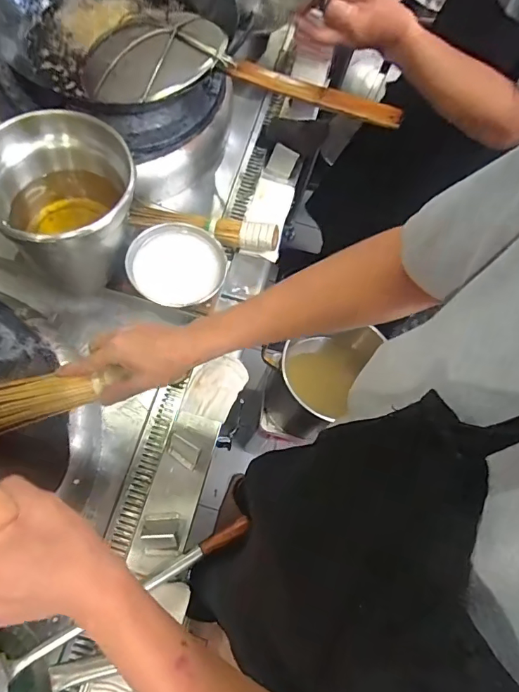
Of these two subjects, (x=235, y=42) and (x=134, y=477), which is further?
(x=235, y=42)

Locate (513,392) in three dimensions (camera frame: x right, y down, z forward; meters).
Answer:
(0.119, 0.025, 0.225)

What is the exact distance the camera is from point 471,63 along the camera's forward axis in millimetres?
748

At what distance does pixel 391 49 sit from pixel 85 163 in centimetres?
51.1

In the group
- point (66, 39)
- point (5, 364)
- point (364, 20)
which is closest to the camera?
point (5, 364)

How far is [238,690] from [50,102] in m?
1.027

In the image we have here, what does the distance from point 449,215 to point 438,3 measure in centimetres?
121.9

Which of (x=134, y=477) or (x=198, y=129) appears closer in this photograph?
(x=134, y=477)

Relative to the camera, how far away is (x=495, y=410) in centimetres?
22.9

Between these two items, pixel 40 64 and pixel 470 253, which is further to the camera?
pixel 40 64

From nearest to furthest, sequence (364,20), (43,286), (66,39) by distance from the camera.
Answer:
(364,20) → (43,286) → (66,39)

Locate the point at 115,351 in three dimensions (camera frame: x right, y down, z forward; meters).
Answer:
(-0.163, 0.009, 0.468)

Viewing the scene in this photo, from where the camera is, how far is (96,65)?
2.677ft

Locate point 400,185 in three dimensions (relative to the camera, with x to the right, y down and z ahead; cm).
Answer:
(35.6, -41.1, 126.6)

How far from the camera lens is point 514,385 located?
227 mm

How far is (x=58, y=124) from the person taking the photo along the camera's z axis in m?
0.685

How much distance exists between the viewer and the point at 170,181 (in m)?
0.958

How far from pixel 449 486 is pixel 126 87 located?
861 millimetres

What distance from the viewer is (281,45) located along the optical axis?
47.37 inches

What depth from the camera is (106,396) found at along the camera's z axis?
0.501m

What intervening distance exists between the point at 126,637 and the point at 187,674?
0.159ft

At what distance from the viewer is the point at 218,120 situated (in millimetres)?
990

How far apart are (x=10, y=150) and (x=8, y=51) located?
0.278 metres
